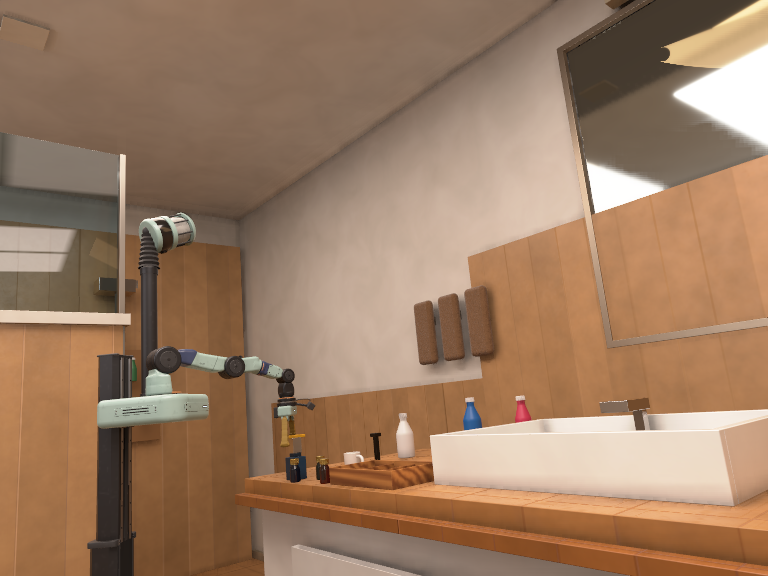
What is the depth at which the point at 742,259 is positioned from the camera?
2004 mm

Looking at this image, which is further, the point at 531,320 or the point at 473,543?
the point at 531,320

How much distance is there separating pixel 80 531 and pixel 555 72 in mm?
3178

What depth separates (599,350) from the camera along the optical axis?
2405mm

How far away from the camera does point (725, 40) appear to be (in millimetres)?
2105

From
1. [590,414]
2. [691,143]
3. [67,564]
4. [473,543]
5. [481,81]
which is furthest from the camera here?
[481,81]

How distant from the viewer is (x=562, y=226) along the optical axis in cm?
258.3

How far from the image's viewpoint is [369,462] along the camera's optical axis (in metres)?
1.82

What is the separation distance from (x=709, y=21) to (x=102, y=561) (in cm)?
277.4

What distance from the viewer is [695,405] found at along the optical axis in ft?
6.88

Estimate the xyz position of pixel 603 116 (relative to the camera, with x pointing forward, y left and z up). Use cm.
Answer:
(247.3, -97.0, 75.8)

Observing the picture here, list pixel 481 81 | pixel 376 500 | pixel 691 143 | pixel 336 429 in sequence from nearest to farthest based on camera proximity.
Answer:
pixel 376 500
pixel 691 143
pixel 481 81
pixel 336 429

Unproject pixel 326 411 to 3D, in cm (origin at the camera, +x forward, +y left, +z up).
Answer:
(399.1, 41.0, -88.1)

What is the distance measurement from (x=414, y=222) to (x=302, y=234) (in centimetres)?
131.5

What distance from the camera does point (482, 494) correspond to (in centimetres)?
130.8

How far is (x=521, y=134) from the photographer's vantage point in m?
2.83

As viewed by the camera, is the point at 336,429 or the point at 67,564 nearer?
the point at 67,564

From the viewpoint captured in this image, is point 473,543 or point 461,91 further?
point 461,91

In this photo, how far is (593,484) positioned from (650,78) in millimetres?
1846

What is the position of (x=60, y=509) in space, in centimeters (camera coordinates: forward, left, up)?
(265.4, 153.5, -105.1)

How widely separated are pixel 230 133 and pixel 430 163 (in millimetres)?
1372

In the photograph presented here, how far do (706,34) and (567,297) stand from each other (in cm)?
116.5

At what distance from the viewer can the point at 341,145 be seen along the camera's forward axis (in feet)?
13.17
